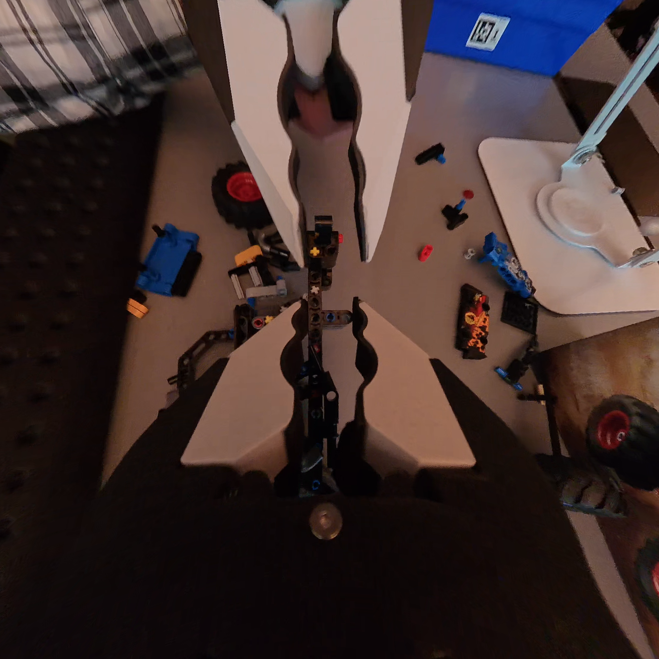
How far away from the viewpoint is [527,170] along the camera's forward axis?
0.317 metres

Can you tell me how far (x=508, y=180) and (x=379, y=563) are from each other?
0.382 metres

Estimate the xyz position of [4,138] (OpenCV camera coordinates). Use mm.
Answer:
(-267, -157, 227)

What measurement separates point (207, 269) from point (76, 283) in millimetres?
81

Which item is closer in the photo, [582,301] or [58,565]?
[58,565]

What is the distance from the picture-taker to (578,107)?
0.383 m

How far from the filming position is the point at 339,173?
278 mm

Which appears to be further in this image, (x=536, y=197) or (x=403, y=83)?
(x=536, y=197)

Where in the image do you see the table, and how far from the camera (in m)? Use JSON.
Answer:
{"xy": [410, 221], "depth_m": 0.271}

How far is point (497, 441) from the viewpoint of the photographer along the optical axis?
68 millimetres

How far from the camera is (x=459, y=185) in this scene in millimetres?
298

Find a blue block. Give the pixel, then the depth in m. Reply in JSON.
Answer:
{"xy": [167, 260], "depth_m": 0.215}

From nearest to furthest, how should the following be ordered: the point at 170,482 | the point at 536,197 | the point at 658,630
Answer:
the point at 170,482 → the point at 658,630 → the point at 536,197

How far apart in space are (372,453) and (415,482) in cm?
1.2

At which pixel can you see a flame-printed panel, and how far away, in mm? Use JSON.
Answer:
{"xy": [472, 321], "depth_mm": 234}

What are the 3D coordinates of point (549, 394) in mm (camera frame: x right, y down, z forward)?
(175, 51, 220)

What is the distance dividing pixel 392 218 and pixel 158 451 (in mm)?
266

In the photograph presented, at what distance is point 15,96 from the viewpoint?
194 mm

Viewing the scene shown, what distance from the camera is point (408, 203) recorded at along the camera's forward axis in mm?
278

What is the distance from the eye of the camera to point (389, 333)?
10.6 centimetres

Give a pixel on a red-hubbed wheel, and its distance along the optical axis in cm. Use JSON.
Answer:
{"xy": [242, 194], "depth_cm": 22.9}
